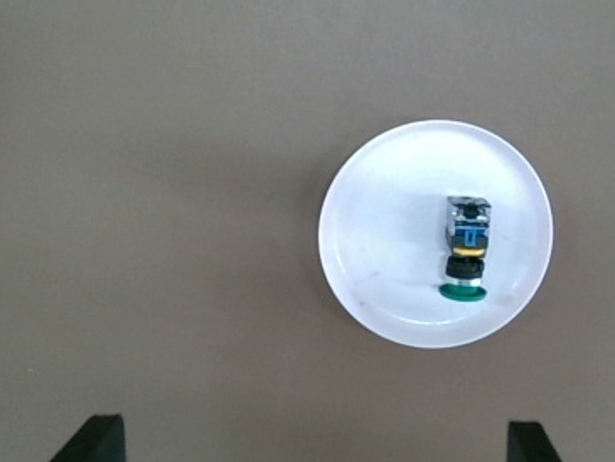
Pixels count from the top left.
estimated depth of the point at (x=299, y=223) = 54 cm
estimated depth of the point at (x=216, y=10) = 51 cm
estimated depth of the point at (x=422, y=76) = 50 cm
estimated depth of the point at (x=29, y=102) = 53 cm
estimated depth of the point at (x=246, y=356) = 57 cm
